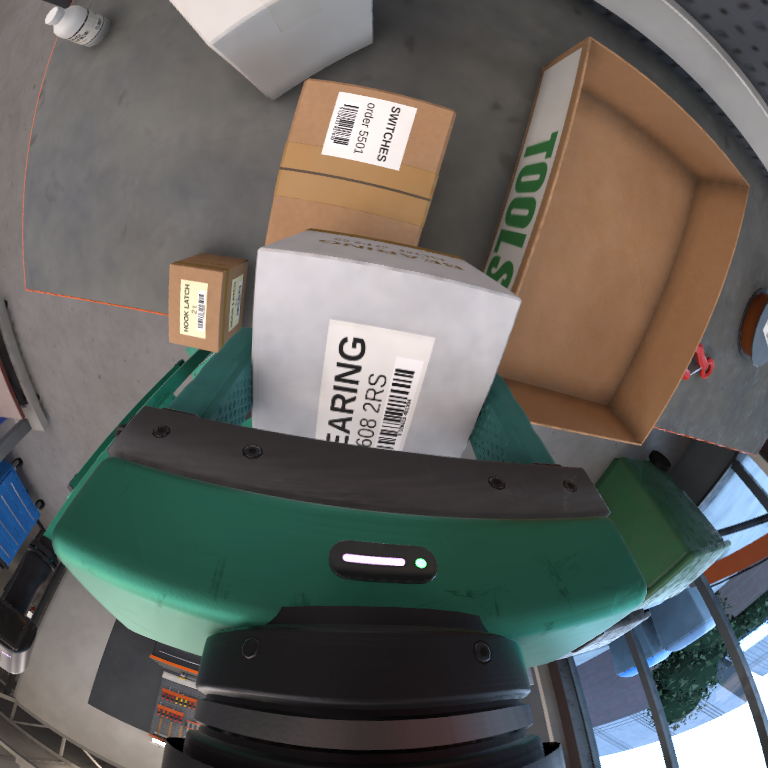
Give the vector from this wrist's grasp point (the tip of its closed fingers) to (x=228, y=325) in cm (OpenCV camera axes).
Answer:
(-20.3, -5.0, 21.4)

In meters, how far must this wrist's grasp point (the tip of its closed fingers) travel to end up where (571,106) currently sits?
0.341

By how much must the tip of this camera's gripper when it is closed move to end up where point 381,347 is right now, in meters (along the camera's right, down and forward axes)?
(0.008, 0.016, -0.081)

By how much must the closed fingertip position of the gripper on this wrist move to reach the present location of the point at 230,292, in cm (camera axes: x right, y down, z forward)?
(-19.1, -9.0, 18.9)

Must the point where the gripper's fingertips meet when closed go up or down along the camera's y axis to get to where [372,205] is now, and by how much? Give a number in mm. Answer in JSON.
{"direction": "up", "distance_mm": 106}

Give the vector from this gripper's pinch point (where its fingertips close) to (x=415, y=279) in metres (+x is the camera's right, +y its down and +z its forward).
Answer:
(0.020, -0.007, -0.093)

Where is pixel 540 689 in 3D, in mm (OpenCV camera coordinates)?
(1626, 3174, 2175)

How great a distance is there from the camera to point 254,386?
0.434 ft

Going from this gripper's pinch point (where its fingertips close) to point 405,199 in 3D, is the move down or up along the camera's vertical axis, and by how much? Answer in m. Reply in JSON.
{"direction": "up", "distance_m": 0.110}

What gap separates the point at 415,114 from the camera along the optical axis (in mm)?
193

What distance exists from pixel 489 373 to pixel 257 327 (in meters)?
0.093

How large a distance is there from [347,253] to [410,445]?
0.285 ft

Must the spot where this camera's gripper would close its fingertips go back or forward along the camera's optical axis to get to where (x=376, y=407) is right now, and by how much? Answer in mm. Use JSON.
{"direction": "back", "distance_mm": 68}

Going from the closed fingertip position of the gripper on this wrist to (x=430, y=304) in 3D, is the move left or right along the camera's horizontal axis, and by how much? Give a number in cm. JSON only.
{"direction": "right", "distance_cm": 2.6}

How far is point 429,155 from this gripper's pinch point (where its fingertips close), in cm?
14.9

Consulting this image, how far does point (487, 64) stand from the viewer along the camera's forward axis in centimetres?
29.3

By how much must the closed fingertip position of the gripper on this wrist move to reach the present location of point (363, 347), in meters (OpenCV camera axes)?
(0.001, 0.016, -0.081)

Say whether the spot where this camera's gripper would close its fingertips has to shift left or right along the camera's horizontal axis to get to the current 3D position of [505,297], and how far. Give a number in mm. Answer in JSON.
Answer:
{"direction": "right", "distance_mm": 54}

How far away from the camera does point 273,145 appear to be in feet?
1.155

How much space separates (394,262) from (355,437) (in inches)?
2.98
